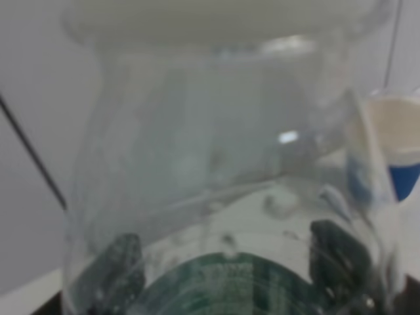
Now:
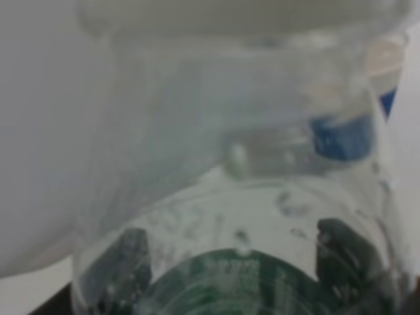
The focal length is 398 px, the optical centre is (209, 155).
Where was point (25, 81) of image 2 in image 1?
[118, 132]
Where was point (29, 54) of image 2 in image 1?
[123, 114]
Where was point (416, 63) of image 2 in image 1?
out of view
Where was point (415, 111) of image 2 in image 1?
out of view
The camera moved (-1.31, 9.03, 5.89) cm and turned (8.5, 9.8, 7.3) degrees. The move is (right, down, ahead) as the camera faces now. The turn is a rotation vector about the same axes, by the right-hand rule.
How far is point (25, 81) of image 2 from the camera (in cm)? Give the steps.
In image 1: (118, 132)
Lens distortion: small
Corrected for the turn = (118, 132) rotated by (-8.5, -9.8, -7.3) degrees = (44, 209)
Shift in y = 209 − 81 = 128 px
Pixels from centre = 209 − 155 = 54 px
Depth = (focal length × move down − pixels from centre × move ahead) ÷ shift = (398 × 9.03 − 54 × 5.89) ÷ 128 = (3593.94 − 318.06) ÷ 128 = 3275.88 ÷ 128 = 25.6 cm
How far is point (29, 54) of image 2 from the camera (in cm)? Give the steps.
In image 1: (123, 114)
Lens distortion: small
Corrected for the turn = (123, 114) rotated by (-8.5, -9.8, -7.3) degrees = (48, 189)
Shift in y = 189 − 54 = 135 px
Pixels from centre = 189 − 155 = 34 px
Depth = (focal length × move down − pixels from centre × move ahead) ÷ shift = (398 × 9.03 − 34 × 5.89) ÷ 135 = (3593.94 − 200.26) ÷ 135 = 3393.68 ÷ 135 = 25.1 cm
